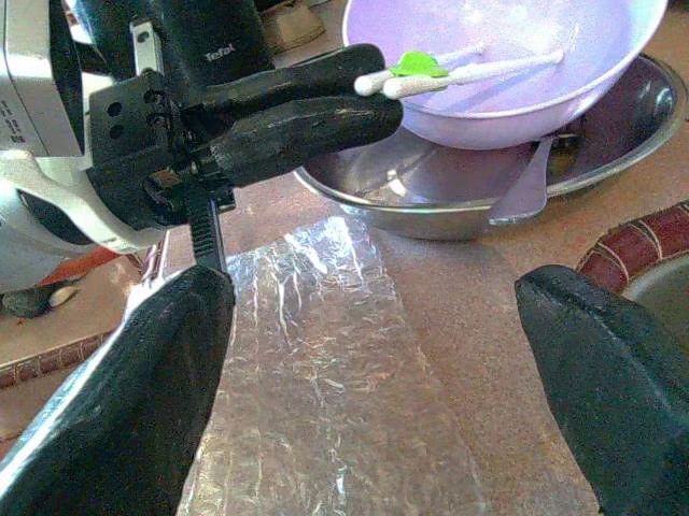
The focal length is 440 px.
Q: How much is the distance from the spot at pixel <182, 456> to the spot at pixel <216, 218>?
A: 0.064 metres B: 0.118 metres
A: B
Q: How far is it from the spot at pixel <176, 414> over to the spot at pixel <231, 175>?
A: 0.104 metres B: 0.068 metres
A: A
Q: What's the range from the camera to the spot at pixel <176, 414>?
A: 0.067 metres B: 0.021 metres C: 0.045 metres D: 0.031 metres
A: A
